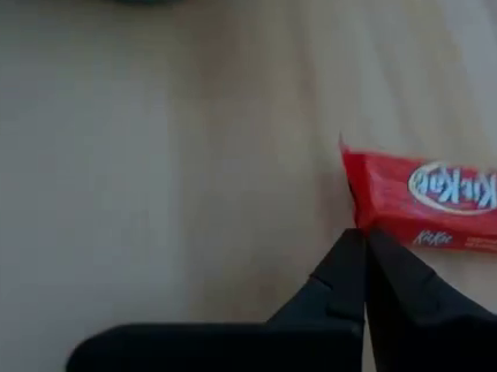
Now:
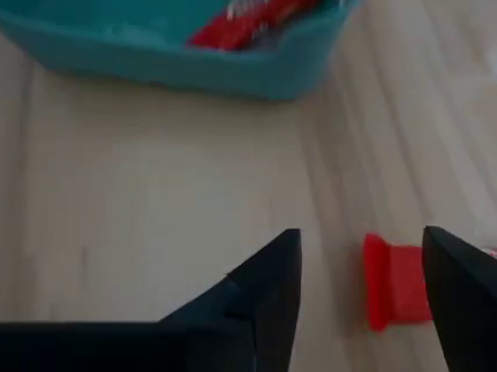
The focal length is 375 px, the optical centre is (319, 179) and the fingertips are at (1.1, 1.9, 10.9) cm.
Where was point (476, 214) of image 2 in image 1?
[378, 136]
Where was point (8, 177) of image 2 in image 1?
out of view
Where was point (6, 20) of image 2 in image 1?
out of view
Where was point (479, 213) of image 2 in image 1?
[381, 136]
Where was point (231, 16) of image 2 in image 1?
out of view
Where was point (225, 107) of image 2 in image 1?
[89, 8]
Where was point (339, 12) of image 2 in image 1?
out of view
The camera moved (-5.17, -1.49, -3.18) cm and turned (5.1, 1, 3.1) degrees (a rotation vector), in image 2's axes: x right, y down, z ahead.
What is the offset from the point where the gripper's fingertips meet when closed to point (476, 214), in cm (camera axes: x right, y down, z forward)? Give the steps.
In image 1: (378, 136)
Lens distortion: small
Corrected for the turn = (378, 136) rotated by (-5.1, -1, -3.1) degrees = (369, 167)
Disparity in x = 369 - 476 = -107 px
Pixels from centre = 369 - 319 = 50 px
Depth = (focal length * move right - pixels from centre * move ahead) / disparity = (375 * (-5.17) - 50 * (-3.18)) / (-107) = (-1938.75 - (-159)) / (-107) = -1779.75 / (-107) = 16.6 cm
Right of the camera = (x - centre x) * depth / focal length = (476 - 319) * 16.6 / 375 = 6.9 cm
Down from the camera = (y - centre y) * depth / focal length = (214 - 179) * 16.6 / 375 = 1.5 cm
Offset = (right, down, depth) - fingertips = (6.9, 1.5, 16.6) - (1.1, 1.9, 10.9) = (5.8, -0.4, 5.7) cm
Between the fingers? no
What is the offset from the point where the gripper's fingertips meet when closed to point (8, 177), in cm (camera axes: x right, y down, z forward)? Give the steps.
In image 1: out of view, so can't triangulate
Depth: about 14.9 cm
Right of the camera = (x - centre x) * depth / focal length = (8 - 319) * 14.9 / 375 = -12.4 cm
Down from the camera = (y - centre y) * depth / focal length = (177 - 179) * 14.9 / 375 = -0.1 cm
Offset = (right, down, depth) - fingertips = (-12.4, -0.1, 14.9) - (1.1, 1.9, 10.9) = (-13.5, -2.0, 4.0) cm
Between the fingers? no
